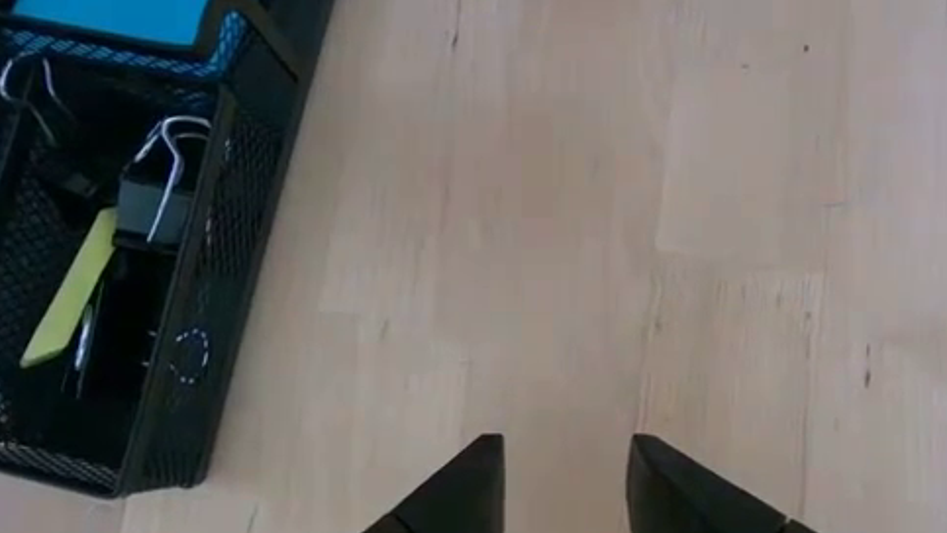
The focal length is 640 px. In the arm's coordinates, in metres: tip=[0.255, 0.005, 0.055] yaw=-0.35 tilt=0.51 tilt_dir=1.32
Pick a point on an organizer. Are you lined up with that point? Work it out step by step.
Organizer: pixel (100, 430)
Where the gripper would land: (547, 466)
Gap right in the image ≈ -0.128 m
Gap up in the image ≈ 0.011 m
Image right, in the arm's axes = (cos(yaw), sin(yaw)) = (cos(-0.35), sin(-0.35)) = (0.939, -0.343)
Image up, in the arm's axes = (-sin(yaw), cos(yaw)) = (0.343, 0.939)
Move = gap right × image right + gap up × image up = -0.128 × (0.939, -0.343) + 0.011 × (0.343, 0.939) = (-0.116, 0.054) m
Goal = tip + move = (0.255, 0.005) + (-0.116, 0.054) = (0.139, 0.059) m
Length of the move = √((-0.116)² + 0.054²) = 0.128 m
Lined up (within 0.02 m)? 0.128 ≥ 0.02, so no
